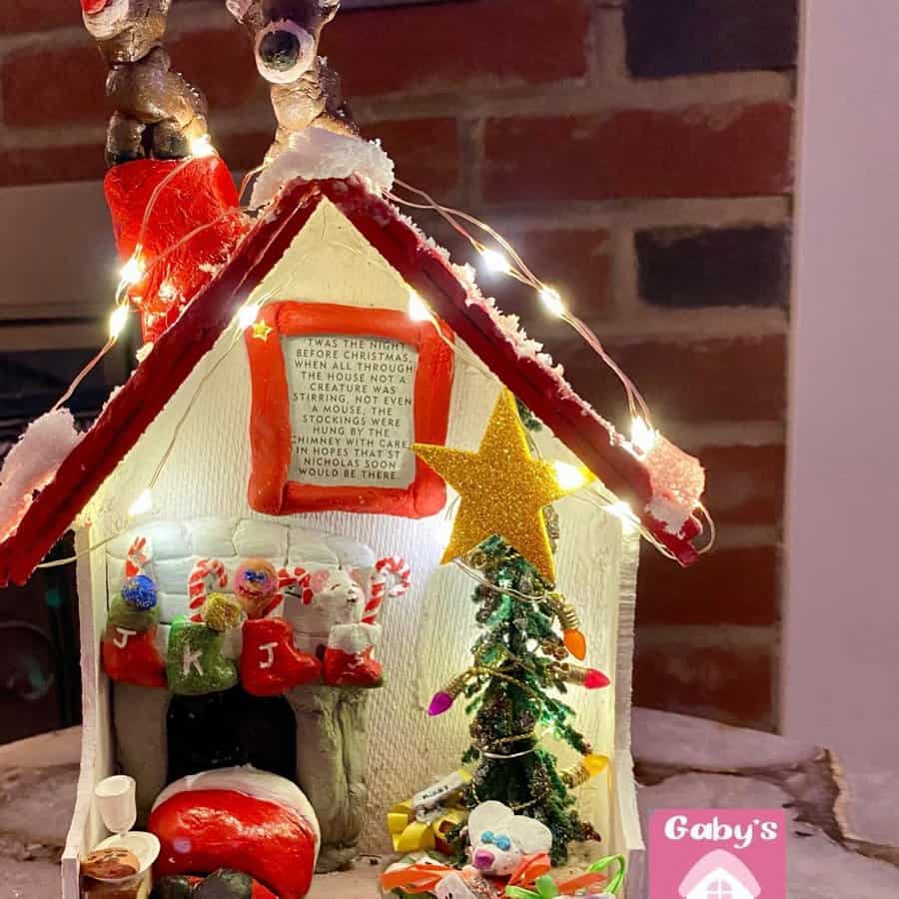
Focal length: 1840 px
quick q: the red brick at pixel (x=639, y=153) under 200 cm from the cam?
yes
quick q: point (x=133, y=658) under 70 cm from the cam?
no
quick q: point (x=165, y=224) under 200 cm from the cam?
yes
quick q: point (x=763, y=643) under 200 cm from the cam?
yes
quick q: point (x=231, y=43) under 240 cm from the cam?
yes
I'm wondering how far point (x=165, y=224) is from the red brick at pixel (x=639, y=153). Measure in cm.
They're about 35.1 cm apart.
